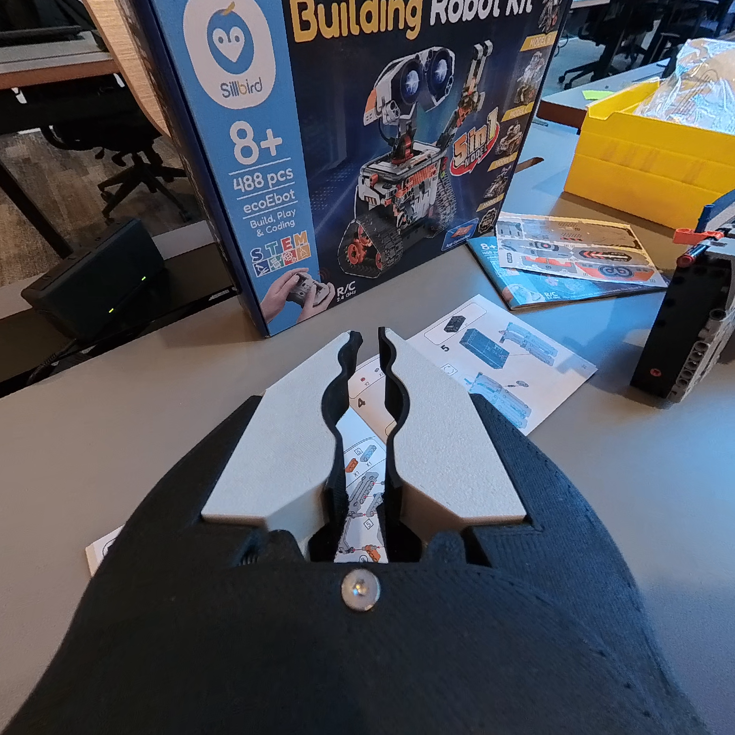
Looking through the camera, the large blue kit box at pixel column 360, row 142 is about 9 inches away.
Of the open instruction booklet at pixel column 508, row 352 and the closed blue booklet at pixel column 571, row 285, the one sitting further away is the closed blue booklet.
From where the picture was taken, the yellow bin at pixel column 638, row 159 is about 15 inches away.
